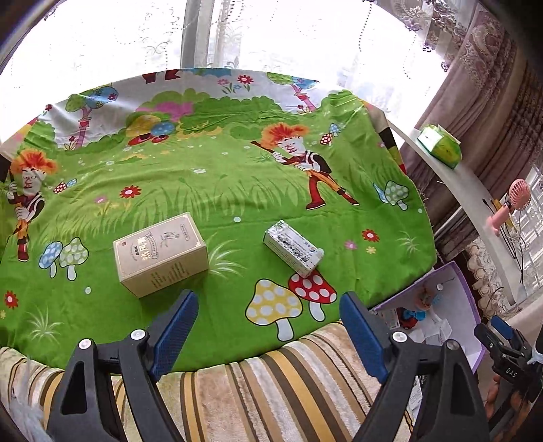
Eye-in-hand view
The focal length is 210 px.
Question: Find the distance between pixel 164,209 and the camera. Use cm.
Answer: Roughly 28.0 cm.

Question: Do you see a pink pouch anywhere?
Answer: No.

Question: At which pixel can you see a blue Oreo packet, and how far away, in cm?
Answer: I'd need a view that shows the blue Oreo packet, and this one doesn't.

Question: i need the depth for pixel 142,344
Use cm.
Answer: Roughly 6.4 cm.

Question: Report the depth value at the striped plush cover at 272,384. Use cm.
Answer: Roughly 13.6 cm.

